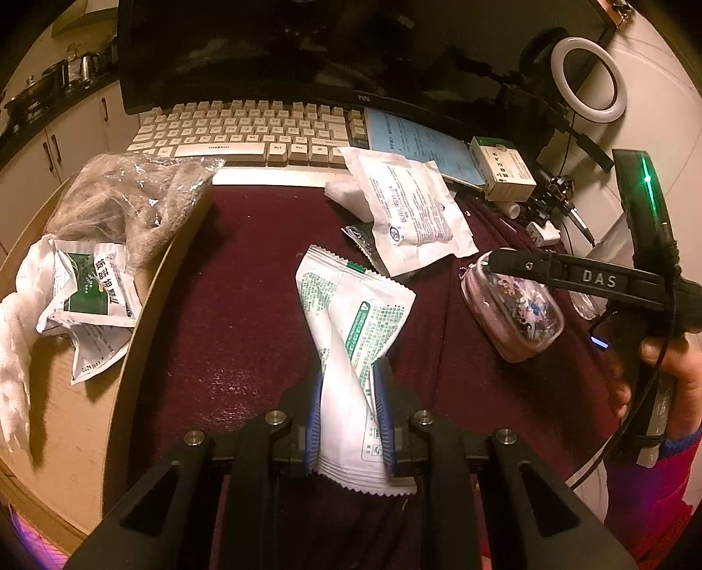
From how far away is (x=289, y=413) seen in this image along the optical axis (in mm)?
80

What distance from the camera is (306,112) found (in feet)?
0.98

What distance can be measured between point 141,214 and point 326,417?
166mm

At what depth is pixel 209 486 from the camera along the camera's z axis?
0.05 meters

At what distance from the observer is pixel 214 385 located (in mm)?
137

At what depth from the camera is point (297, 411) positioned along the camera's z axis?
0.08 meters

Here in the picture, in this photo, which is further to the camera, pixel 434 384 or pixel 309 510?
pixel 434 384

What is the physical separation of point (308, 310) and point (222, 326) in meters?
0.07

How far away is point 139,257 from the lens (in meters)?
0.12

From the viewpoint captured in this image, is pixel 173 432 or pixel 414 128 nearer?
pixel 173 432

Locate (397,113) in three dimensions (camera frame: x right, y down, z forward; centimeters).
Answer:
(7.1, -26.9, 33.4)

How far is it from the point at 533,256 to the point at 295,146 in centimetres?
25.5

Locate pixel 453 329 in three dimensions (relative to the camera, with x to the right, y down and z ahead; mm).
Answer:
(82, 29, 202)

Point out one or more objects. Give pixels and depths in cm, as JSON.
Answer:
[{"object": "dark red cloth", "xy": [246, 307], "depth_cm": 17.2}, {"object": "smaller dark printed packet", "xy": [360, 236], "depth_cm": 22.3}]

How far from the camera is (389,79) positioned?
282 millimetres

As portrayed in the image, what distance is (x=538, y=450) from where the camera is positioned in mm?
153

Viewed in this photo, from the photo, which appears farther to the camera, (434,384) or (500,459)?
(434,384)

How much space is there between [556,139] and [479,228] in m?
0.27
